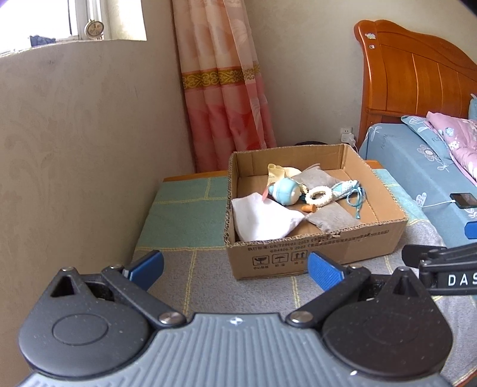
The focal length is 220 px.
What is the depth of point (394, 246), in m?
0.27
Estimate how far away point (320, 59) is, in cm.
99.4
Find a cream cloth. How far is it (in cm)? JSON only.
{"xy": [277, 173], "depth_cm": 45.2}
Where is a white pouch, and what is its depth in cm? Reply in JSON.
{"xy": [262, 219], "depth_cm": 35.5}
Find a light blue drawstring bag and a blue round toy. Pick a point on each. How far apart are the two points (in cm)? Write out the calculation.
Light blue drawstring bag: pixel (346, 189), depth ≈ 36.8 cm
Blue round toy: pixel (283, 190), depth ≈ 36.3 cm
Gap in the image plane ≈ 12.1 cm
Depth gap = 36.8 − 36.3 = 0.5 cm
Distance = √(gap in the image plane² + depth gap²) = √(12.1² + 0.5²) = 12.1 cm
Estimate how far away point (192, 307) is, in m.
0.27
